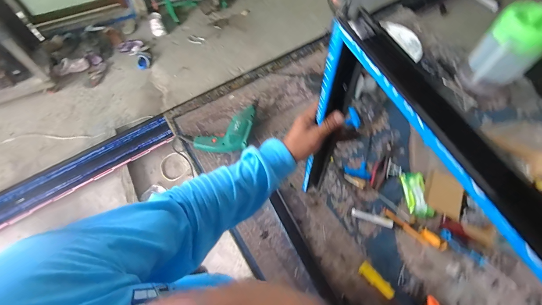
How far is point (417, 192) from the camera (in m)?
0.782
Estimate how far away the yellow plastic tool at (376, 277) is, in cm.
67.4
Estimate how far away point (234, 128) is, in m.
0.840
